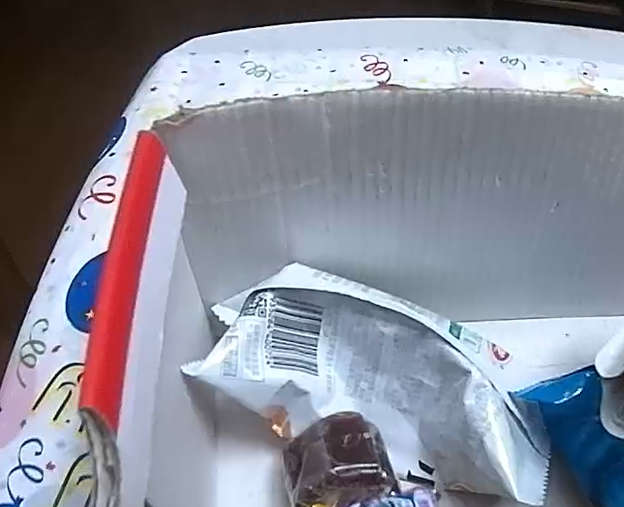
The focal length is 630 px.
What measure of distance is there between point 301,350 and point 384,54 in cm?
25.9

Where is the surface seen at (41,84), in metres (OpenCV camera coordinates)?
(-0.873, -0.574, 1.859)

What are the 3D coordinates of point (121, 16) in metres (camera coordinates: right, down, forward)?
(-0.699, -0.872, 2.105)

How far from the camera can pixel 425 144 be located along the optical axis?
0.193 metres

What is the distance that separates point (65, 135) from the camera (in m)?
1.632

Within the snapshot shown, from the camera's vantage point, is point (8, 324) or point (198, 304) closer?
point (198, 304)

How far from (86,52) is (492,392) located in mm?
2082

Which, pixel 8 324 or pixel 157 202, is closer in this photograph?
pixel 157 202

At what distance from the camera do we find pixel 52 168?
5.065 ft

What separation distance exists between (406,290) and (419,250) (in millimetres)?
21

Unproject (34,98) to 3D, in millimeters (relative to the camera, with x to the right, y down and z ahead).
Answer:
(-865, -513, 1802)

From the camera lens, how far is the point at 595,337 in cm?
24.5

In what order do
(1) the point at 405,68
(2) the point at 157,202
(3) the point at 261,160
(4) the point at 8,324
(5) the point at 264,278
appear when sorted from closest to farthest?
(2) the point at 157,202 → (3) the point at 261,160 → (5) the point at 264,278 → (1) the point at 405,68 → (4) the point at 8,324

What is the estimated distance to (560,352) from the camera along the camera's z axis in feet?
0.790

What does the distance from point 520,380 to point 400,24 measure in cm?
29.2

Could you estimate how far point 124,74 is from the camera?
1815 millimetres

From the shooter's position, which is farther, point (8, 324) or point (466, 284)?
point (8, 324)

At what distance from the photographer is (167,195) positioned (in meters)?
0.181

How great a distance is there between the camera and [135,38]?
6.453 ft

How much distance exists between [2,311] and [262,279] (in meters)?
0.367

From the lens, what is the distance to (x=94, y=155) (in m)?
1.557

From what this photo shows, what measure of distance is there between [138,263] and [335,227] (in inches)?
3.16

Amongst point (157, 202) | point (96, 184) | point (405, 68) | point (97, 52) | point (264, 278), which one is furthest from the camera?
point (97, 52)
